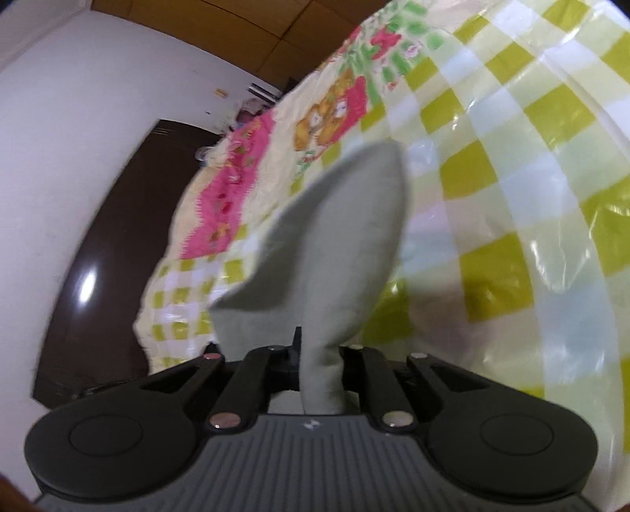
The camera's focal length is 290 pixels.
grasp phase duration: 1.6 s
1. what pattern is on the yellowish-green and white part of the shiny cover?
Checks, like gingham
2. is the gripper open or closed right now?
It's closed, pinching a piece of pale grey cloth.
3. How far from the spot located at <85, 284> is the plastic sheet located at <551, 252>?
Between the plastic sheet located at <551, 252> and the spot located at <85, 284>, the distance is 140 cm.
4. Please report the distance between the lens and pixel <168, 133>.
The camera is separated from pixel <168, 133> by 137 cm.
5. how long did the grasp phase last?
The grasp phase lasted 1.6 s.
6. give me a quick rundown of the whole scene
A black gripper at the bottom is holding up a light grey cloth in front of a surface with a shiny, checked cover that also has pink areas and teddy bear pictures. Behind it on the left are a pale wall and a dark glossy panel, with brown panelling along the top.
